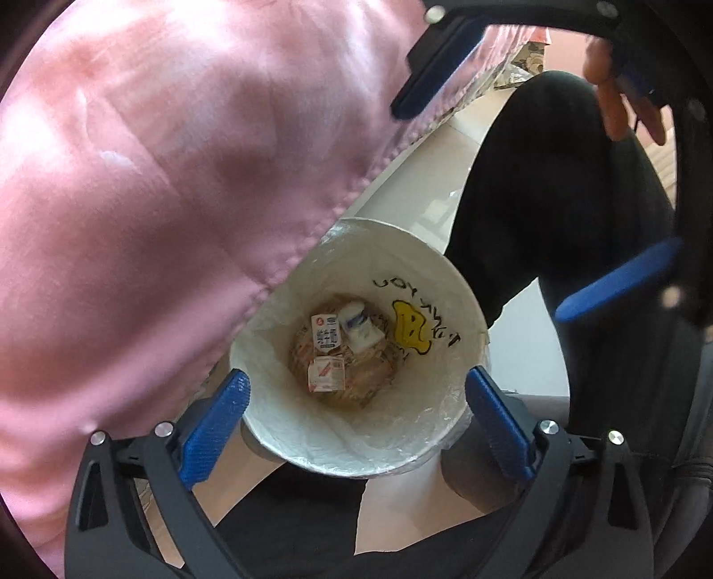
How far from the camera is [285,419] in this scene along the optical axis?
26.9cm

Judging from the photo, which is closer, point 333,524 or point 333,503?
point 333,524

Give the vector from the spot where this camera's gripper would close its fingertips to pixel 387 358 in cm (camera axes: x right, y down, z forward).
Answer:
(5.0, 7.5, 34.4)

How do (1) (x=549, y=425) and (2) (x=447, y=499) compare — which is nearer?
(1) (x=549, y=425)

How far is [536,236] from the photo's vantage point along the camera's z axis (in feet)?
0.709

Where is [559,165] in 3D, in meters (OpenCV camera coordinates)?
(0.166, -0.109, 0.162)

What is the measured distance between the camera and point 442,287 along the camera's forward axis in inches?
11.51

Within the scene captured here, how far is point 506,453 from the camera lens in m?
0.069

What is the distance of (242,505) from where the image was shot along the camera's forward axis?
0.204 meters

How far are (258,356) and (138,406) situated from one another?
21.2 centimetres

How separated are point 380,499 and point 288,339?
1.243 ft

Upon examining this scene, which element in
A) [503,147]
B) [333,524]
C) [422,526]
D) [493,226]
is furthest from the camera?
[422,526]

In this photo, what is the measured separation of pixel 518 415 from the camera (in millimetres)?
73

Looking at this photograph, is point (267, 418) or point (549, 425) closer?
point (549, 425)

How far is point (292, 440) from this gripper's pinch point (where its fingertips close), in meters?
0.160

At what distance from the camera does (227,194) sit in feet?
0.246

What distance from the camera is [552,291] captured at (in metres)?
0.217

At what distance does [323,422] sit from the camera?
0.320 m

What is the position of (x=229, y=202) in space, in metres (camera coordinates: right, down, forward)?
(-0.042, -0.030, 0.077)

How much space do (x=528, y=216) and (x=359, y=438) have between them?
28.9cm

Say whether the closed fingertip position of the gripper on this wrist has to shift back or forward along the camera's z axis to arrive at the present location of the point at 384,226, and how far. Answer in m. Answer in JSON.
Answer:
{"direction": "forward", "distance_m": 0.132}

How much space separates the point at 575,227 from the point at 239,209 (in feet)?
0.766

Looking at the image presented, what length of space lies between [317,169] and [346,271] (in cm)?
26.9

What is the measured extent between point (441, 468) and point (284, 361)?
391 mm

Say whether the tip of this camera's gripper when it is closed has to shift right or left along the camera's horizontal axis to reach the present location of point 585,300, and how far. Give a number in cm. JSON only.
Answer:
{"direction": "right", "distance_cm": 8.0}

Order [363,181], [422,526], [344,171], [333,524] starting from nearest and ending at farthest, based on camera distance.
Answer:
[344,171]
[363,181]
[333,524]
[422,526]

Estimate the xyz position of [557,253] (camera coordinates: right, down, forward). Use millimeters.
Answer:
(177, -39, 196)
